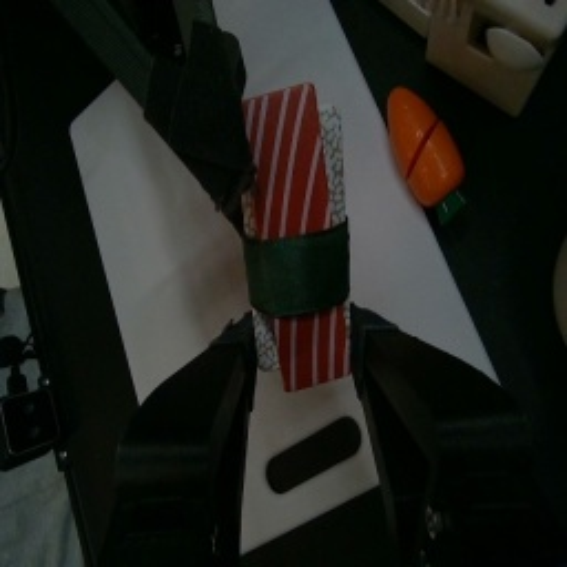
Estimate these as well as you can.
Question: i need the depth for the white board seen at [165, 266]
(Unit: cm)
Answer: It's about 34.4 centimetres away.

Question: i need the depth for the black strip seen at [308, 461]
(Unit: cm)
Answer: It's about 28.8 centimetres away.

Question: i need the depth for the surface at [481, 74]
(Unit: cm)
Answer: It's about 24.9 centimetres away.

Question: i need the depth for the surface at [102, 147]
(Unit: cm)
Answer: It's about 38.5 centimetres away.

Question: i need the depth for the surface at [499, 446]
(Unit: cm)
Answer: It's about 7.1 centimetres away.

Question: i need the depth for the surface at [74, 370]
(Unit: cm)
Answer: It's about 36.9 centimetres away.

